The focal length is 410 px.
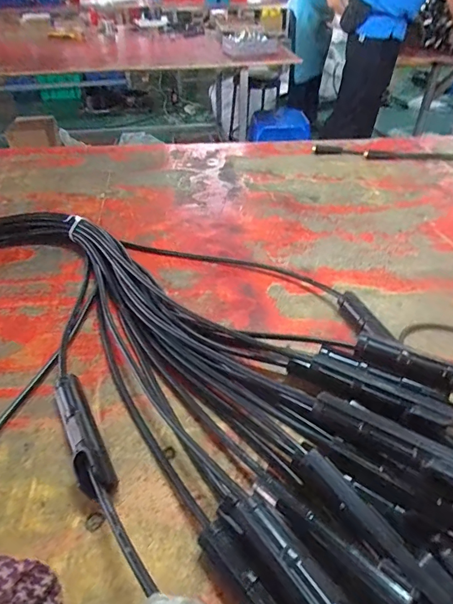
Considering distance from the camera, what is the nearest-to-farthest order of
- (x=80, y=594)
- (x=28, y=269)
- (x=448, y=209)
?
(x=80, y=594) < (x=28, y=269) < (x=448, y=209)

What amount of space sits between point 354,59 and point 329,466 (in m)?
2.29

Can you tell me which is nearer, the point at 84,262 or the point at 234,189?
the point at 84,262

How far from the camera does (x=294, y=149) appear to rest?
3.667 ft

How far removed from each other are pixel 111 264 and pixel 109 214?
0.701 ft

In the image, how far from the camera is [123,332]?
1.891ft

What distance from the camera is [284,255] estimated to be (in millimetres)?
741

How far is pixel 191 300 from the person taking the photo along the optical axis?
2.100ft

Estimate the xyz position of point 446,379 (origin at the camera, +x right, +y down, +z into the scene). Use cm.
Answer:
(25.5, 9.0, 47.2)

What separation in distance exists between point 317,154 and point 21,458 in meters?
0.98

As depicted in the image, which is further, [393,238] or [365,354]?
[393,238]

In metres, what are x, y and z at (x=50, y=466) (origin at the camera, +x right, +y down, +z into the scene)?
(-0.190, 0.177, 0.438)

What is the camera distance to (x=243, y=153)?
3.651 ft

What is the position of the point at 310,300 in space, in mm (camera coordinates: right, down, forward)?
(132, -2, 639)

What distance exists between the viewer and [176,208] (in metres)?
0.87

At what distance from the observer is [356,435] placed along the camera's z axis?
391 mm

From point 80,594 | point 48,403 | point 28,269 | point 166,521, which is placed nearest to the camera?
point 80,594

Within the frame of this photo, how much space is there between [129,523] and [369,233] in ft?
2.12

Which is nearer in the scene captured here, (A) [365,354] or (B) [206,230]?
(A) [365,354]

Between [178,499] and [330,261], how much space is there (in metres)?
0.47

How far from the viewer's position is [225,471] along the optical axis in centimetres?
43.5

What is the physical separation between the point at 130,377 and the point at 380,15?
2147 mm

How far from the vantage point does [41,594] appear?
0.29 m
